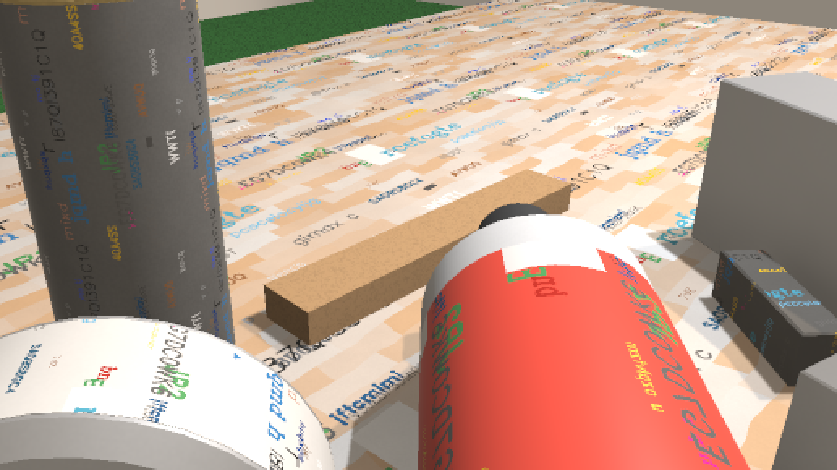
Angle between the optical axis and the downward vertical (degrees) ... 63
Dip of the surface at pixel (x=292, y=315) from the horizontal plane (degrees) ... 89
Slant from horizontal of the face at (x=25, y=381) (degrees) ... 7
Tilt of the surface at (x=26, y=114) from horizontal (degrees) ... 90
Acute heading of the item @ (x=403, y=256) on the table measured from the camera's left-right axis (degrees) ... 46
